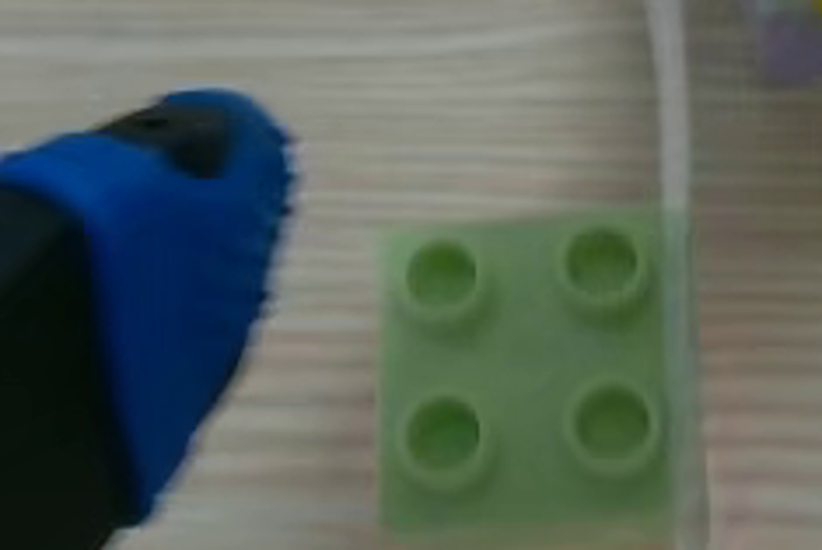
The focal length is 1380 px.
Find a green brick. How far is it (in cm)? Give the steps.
Pixel: (519, 383)
Opposite edges: (380, 392), (663, 384)
Size in pixels = √((663 - 380)² + (392 - 384)²) = 283 px
Actual size ≈ 2.7 cm
Distance = focal length · actual size / size in pixels = 1380 · 2.7 / 283 = 13.2 cm
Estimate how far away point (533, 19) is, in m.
0.200
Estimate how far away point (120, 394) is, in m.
0.106
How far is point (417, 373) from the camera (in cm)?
13.4
